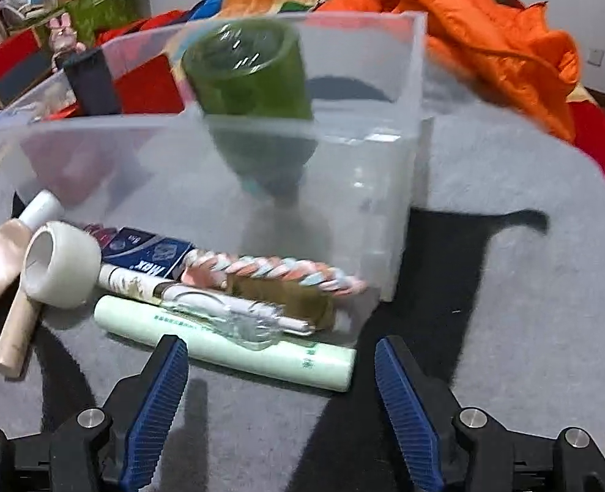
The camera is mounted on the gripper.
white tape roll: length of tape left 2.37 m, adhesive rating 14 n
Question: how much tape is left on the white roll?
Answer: there's 2.37 m of tape left on the white roll.

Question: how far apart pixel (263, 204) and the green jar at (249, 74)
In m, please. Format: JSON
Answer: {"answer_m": 0.050}

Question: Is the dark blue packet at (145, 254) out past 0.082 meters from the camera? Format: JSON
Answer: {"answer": true}

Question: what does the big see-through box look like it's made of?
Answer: clear plastic

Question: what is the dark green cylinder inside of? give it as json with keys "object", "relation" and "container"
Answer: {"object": "dark green cylinder", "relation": "in", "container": "clear bin"}

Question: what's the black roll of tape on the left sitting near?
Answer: the roll is white, not black; it's by the pale green tube

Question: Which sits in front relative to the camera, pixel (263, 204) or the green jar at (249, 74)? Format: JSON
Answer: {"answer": "green jar at (249, 74)"}

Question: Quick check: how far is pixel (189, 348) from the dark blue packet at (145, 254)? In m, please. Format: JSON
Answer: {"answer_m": 0.062}

